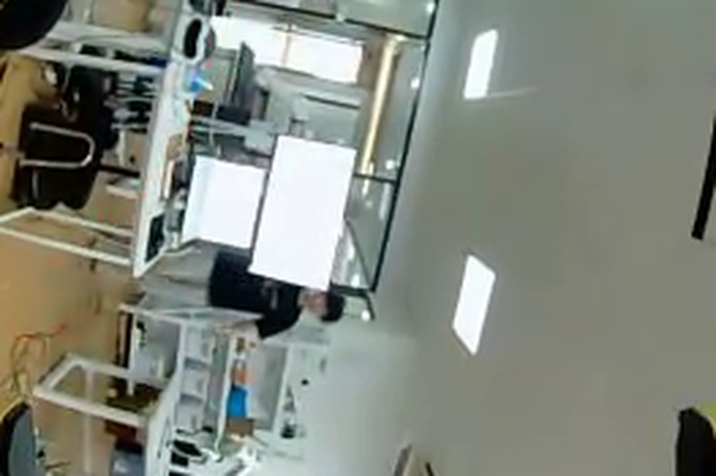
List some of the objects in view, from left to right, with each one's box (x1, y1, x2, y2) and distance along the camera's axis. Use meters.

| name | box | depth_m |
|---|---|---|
| white monitor | [182, 155, 267, 248] | 2.430 |
| white monitor | [250, 136, 357, 288] | 2.415 |
| square ceiling light | [452, 256, 495, 354] | 3.937 |
| square ceiling light | [463, 30, 498, 98] | 4.969 |

